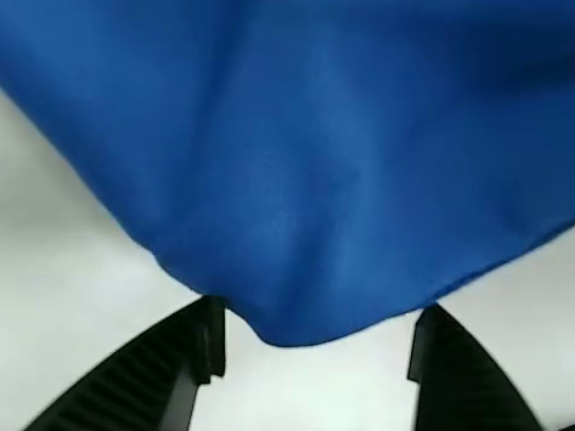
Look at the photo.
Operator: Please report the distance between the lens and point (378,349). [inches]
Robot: approx. 7.9 inches
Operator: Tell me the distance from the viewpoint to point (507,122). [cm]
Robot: approx. 15.0 centimeters
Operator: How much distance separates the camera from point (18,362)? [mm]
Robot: approx. 169 millimeters
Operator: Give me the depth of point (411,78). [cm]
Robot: approx. 13.8 centimeters
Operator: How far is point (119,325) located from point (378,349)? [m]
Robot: approx. 0.092 meters
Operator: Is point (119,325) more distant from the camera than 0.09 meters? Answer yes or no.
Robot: yes
